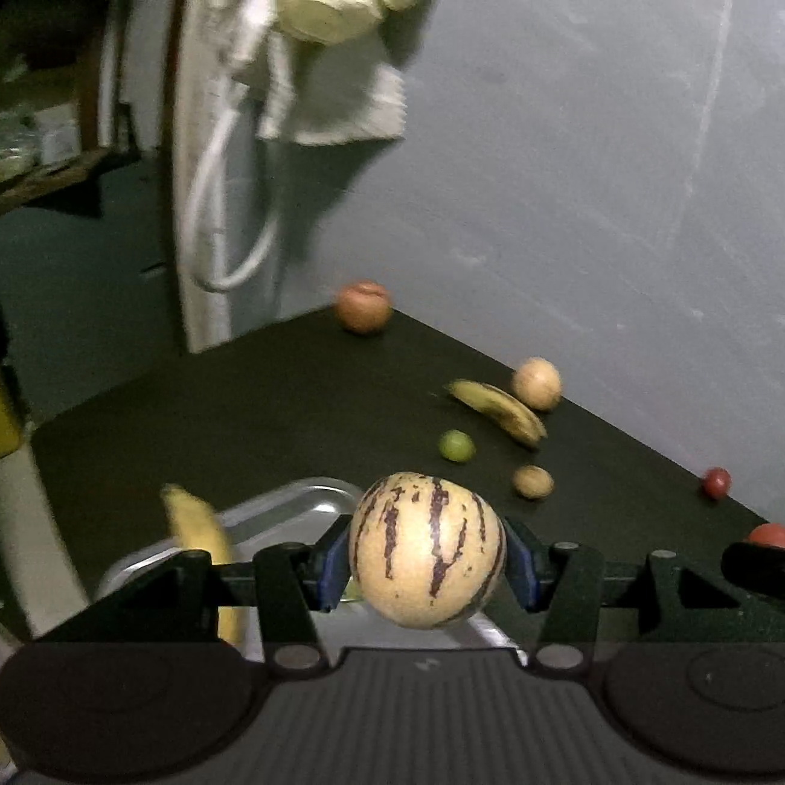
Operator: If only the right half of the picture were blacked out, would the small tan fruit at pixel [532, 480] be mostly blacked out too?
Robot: Yes.
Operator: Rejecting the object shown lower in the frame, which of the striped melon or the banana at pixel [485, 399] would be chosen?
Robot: The banana.
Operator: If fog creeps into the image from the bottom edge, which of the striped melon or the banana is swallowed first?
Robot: The striped melon.
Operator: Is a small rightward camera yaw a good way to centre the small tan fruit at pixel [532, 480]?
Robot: Yes.
